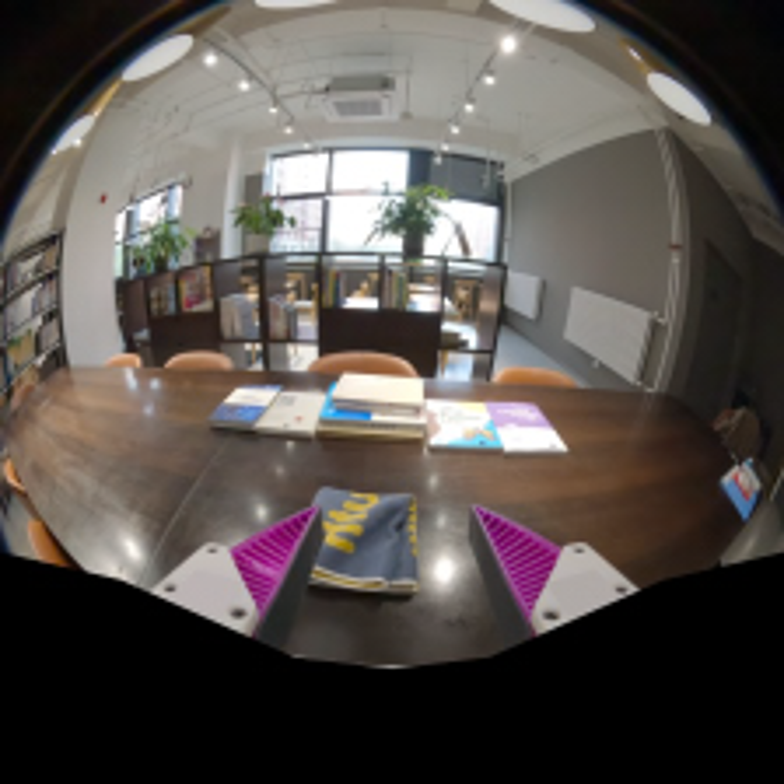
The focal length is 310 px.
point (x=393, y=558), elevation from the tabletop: 37 mm
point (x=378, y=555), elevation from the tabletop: 29 mm
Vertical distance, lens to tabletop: 430 mm
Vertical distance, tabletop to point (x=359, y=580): 21 mm
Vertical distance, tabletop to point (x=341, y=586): 15 mm
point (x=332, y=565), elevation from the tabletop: 27 mm
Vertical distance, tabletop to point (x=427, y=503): 0 mm
